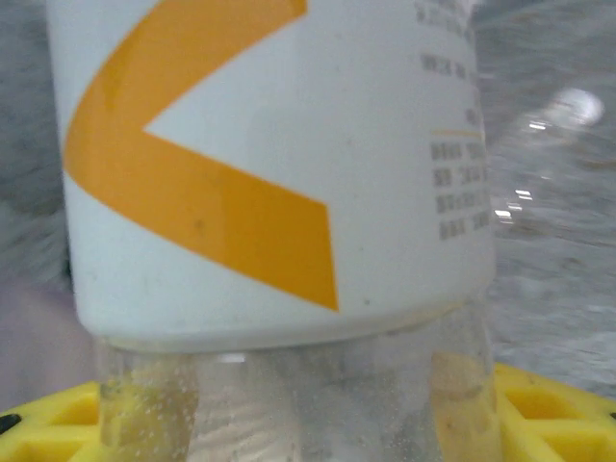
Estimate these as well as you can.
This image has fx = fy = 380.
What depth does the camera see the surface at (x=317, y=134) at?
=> The surface at (x=317, y=134) has a depth from the camera of 2.0 inches.
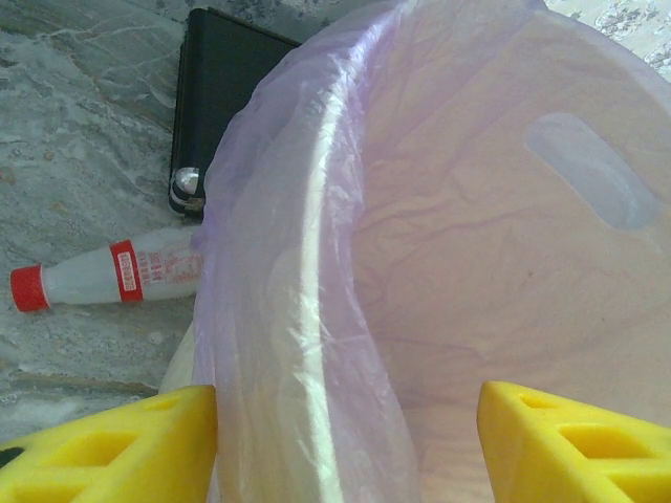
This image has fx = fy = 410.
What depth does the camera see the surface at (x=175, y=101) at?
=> The surface at (x=175, y=101) has a depth from the camera of 16.1 inches.
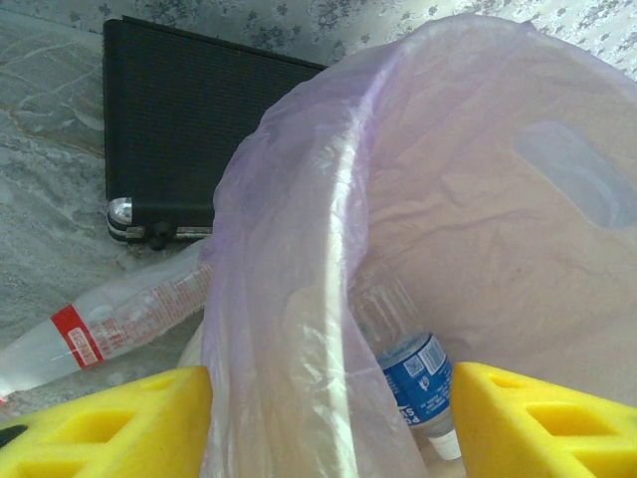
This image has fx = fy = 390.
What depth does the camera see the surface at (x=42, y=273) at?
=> The surface at (x=42, y=273) has a depth from the camera of 11.8 inches.
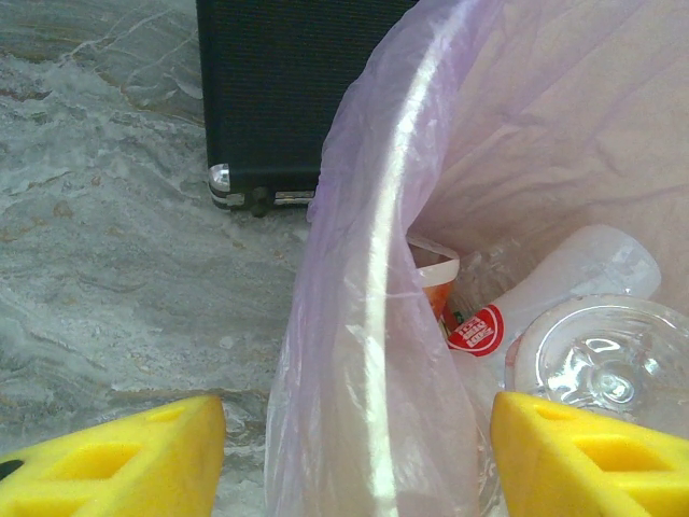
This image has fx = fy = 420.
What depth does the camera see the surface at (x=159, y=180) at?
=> The surface at (x=159, y=180) has a depth from the camera of 14.1 inches.
